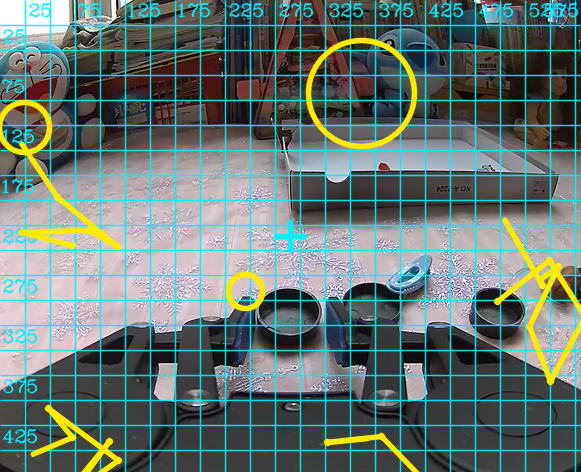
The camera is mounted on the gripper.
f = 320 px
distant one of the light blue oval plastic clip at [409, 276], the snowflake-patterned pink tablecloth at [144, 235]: the snowflake-patterned pink tablecloth
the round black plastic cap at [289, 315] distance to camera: 16.4 cm
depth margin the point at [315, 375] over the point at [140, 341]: 5.8 cm
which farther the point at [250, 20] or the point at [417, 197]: the point at [250, 20]
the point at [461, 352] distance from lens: 8.2 cm
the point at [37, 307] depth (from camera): 17.2 cm
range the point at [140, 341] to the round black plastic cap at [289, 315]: 9.2 cm
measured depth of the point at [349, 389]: 13.2 cm
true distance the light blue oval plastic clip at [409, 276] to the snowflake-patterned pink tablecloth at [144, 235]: 20.5 cm
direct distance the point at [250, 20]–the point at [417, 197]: 45.0 cm
